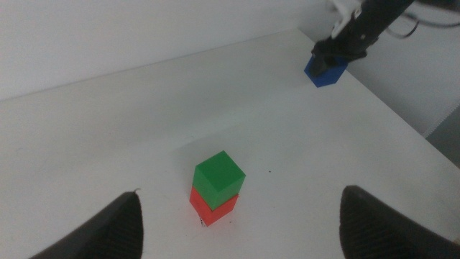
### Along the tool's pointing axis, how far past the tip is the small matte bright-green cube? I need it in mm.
approx. 276 millimetres

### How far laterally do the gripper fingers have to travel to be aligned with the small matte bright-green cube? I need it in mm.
left 18 millimetres

